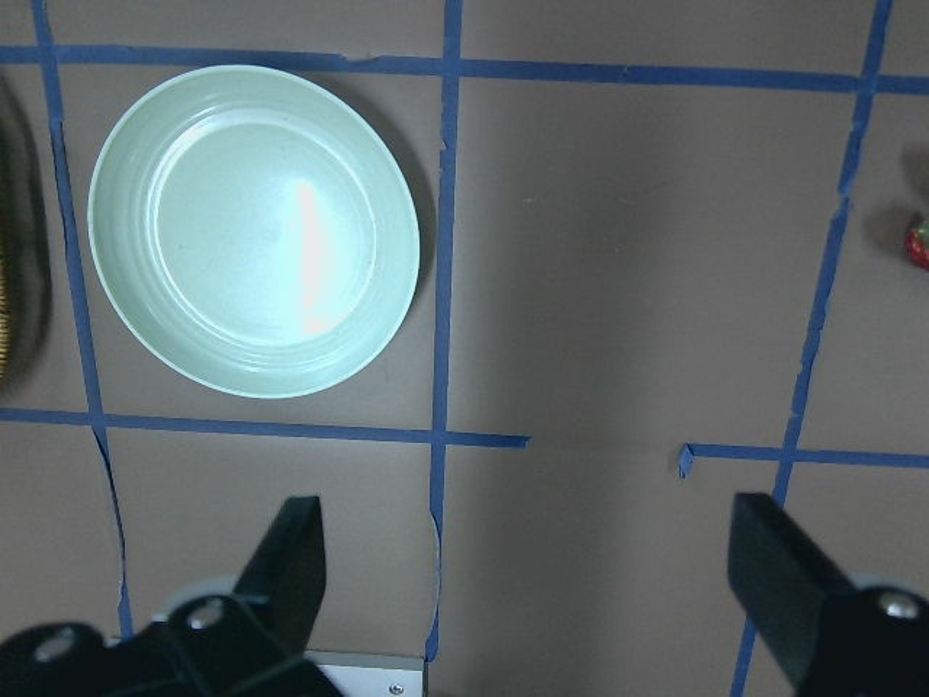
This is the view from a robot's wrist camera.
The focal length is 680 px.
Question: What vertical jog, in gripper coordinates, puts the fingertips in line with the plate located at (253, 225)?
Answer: Up 5.8 centimeters.

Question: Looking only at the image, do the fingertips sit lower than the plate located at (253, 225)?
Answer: Yes.

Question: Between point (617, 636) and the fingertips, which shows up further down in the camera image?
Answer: Point (617, 636).

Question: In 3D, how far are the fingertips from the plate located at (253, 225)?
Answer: Around 31.5 centimeters.

